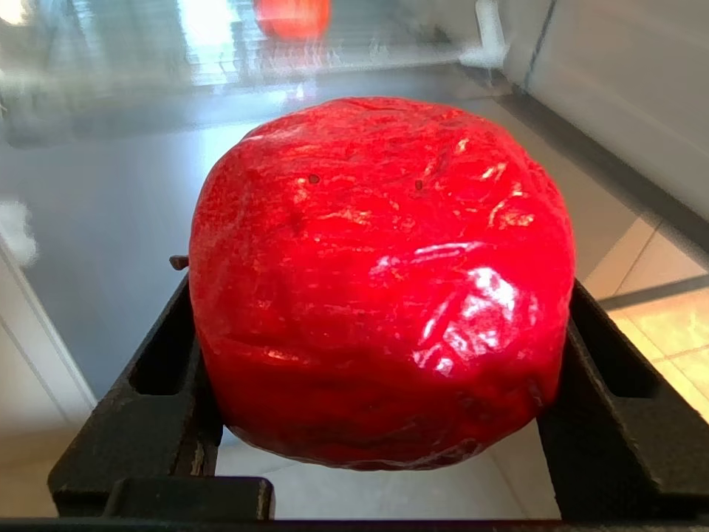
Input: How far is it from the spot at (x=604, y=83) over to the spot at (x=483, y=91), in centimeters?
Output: about 11 centimeters
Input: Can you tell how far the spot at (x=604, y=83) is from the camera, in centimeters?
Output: about 38 centimeters
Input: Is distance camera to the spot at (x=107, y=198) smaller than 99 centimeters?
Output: yep
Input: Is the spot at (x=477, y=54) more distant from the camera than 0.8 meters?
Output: nope
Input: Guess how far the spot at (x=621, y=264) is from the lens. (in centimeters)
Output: about 125 centimeters
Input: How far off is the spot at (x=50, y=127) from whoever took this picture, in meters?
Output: about 0.34 meters
